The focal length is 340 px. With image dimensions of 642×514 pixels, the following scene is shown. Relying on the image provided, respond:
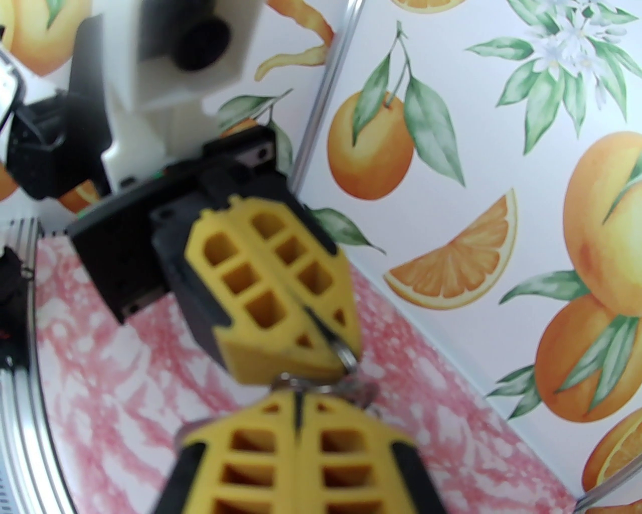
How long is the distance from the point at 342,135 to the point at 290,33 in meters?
0.30

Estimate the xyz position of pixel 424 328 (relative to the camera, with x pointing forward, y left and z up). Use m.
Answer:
(0.692, -0.274, -0.191)

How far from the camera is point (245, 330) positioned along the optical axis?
88 mm

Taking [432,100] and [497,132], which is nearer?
[497,132]

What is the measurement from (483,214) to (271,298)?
0.59 meters

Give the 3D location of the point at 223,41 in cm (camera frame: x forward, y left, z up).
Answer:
(7.6, 2.1, 5.4)

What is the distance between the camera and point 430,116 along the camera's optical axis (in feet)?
2.05

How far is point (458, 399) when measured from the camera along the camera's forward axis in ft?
1.74

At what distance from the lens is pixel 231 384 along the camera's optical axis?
1.489 feet

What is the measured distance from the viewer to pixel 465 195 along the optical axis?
591 millimetres

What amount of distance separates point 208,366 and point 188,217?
1.394ft

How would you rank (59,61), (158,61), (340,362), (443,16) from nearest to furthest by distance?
(158,61)
(340,362)
(59,61)
(443,16)

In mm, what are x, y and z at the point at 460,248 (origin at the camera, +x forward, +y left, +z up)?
(611, -315, -11)

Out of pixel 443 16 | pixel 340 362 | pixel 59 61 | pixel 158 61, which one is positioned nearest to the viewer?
pixel 158 61

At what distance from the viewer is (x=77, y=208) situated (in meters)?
0.65

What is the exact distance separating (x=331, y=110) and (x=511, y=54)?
51.3 cm

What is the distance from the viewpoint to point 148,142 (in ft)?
0.37

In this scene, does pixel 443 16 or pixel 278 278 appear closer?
pixel 278 278

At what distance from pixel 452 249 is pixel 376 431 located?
2.074 feet

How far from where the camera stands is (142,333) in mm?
474

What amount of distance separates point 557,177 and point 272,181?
552 mm

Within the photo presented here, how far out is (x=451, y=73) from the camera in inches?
22.17
